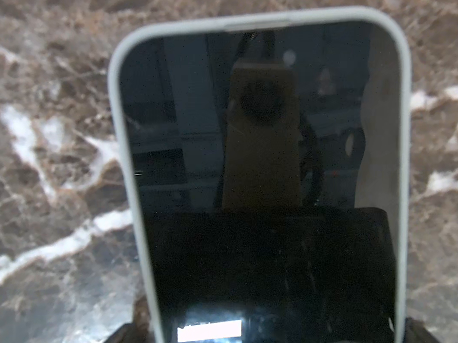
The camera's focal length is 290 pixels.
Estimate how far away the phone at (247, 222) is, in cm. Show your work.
Actual size ≈ 8.1 cm
Opposite edges: (134, 225), (407, 218)
Size in pixels = √((407 - 134)² + (225 - 218)²) = 273 px
Distance = focal length × actual size / size in pixels = 290 × 8.1 / 273 = 8.6 cm
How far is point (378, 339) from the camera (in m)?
0.09
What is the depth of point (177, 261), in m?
0.08
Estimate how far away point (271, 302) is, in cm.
8.6
